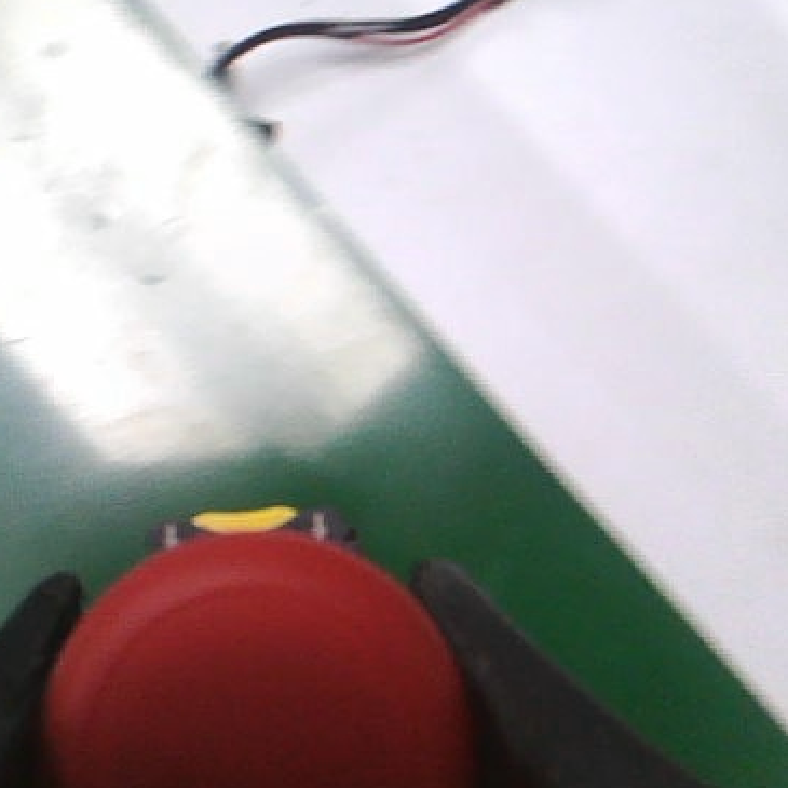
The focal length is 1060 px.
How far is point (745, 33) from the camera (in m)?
0.307
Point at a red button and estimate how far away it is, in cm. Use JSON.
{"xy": [260, 728], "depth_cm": 8.7}
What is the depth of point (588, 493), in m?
0.292
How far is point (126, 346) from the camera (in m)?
0.219
